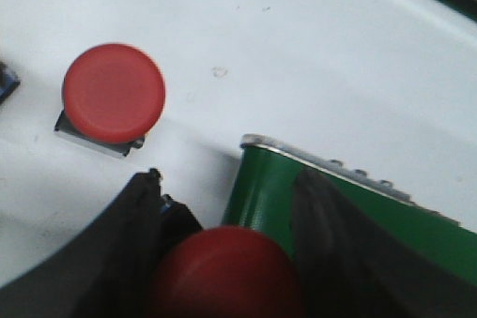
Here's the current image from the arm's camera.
Move the red button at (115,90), not the camera: which way, horizontally, gets it centred in the image? right
Does the red button have a width below 2.2 centimeters? No.
